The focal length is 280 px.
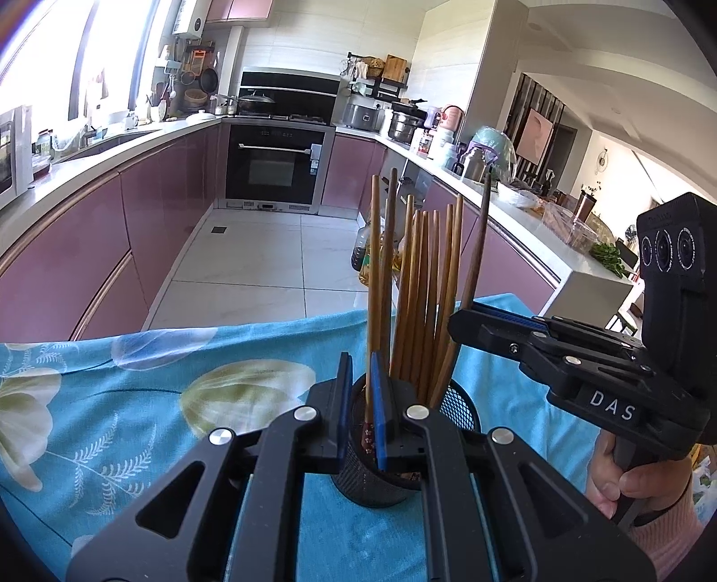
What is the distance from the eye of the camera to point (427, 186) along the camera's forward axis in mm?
1329

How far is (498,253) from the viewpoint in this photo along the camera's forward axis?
0.791 m

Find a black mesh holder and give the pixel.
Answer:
(462, 412)

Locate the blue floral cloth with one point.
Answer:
(134, 403)

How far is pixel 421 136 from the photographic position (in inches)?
62.80

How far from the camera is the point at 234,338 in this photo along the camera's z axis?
264 mm

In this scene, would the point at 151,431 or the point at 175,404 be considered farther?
the point at 175,404

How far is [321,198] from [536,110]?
122.82 inches

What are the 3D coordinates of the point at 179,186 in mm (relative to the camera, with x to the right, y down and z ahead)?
(-1006, -571, 1212)

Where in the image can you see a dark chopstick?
(479, 247)

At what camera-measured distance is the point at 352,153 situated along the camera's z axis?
2.047 m

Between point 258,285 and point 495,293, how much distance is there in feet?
3.930

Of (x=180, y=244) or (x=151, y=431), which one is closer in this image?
(x=151, y=431)

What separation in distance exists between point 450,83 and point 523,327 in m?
2.089

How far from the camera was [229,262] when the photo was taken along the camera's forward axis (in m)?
1.560

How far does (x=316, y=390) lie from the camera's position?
9.6 cm

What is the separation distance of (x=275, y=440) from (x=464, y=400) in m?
0.146

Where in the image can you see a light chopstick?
(374,269)

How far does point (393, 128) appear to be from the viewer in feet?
5.947

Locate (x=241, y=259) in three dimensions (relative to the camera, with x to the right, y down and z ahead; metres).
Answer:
(-0.745, -0.190, 1.611)

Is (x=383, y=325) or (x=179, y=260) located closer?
(x=383, y=325)
